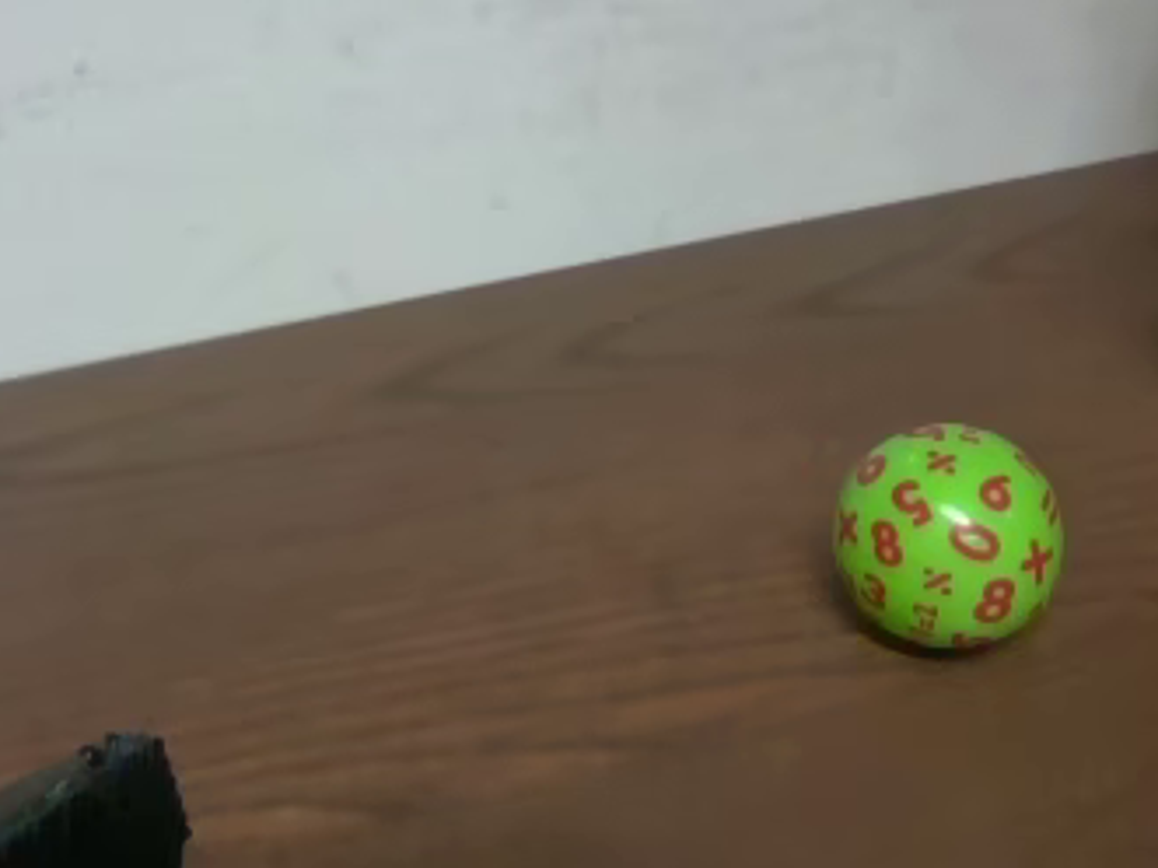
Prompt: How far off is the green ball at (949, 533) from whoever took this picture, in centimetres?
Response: Roughly 30.9 cm from the viewpoint.

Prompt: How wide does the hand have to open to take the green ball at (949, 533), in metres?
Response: The green ball at (949, 533): about 0.063 m.

